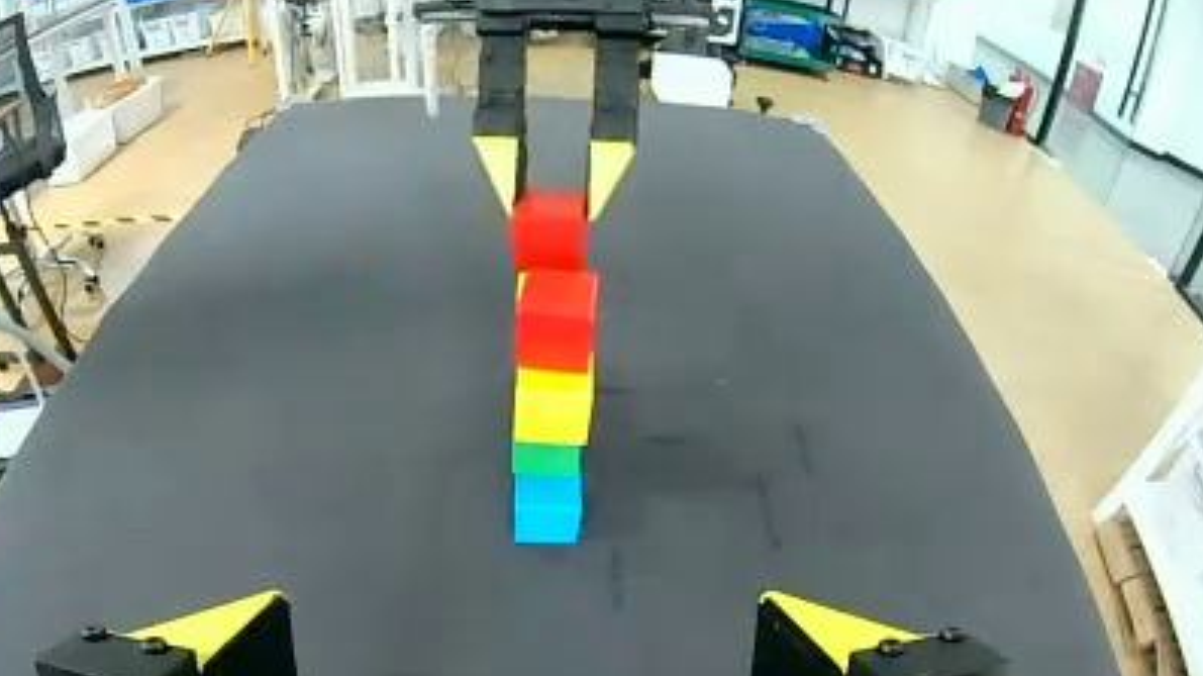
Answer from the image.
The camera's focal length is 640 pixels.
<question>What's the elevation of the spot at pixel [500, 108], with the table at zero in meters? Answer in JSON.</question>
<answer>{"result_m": 0.167}</answer>
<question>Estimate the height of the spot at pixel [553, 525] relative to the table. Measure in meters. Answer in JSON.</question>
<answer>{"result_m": 0.016}</answer>
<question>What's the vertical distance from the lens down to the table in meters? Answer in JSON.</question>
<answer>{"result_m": 0.268}</answer>
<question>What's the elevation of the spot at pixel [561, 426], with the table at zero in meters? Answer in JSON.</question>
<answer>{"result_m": 0.070}</answer>
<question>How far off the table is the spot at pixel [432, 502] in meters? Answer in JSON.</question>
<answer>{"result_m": 0.000}</answer>
